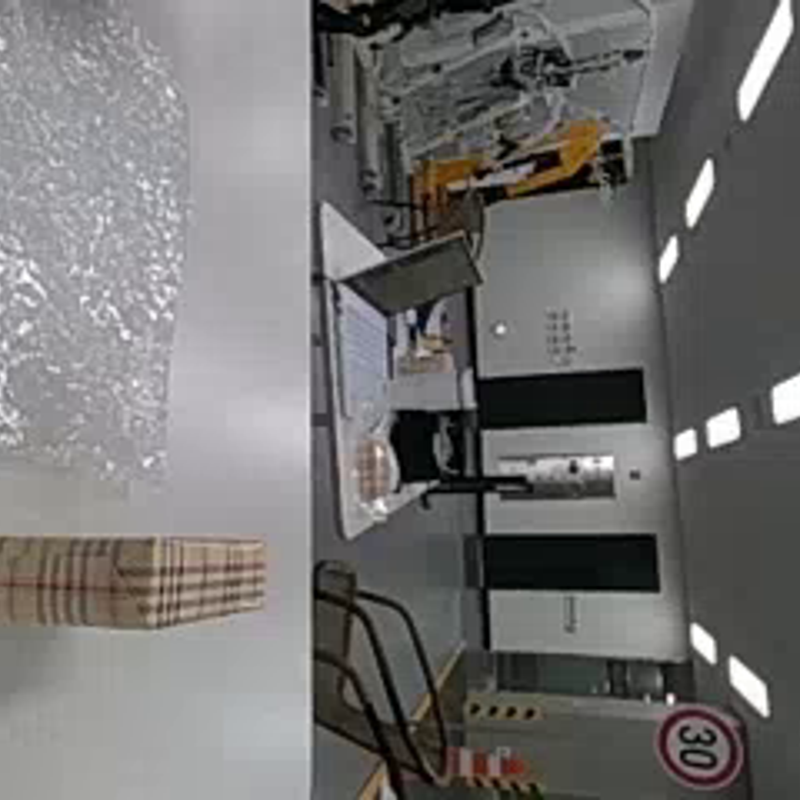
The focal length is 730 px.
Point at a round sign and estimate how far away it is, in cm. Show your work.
Location: (698, 741)
Endpoints: (658, 748), (741, 748)
Apparent size = 741 − 658 = 83 px
Physical size ≈ 45.3 cm
Distance = focal length × physical size / apparent size = 730 × 45.3 / 83 = 398.4 cm
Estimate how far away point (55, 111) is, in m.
0.357
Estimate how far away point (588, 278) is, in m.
9.649
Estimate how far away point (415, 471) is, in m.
1.721
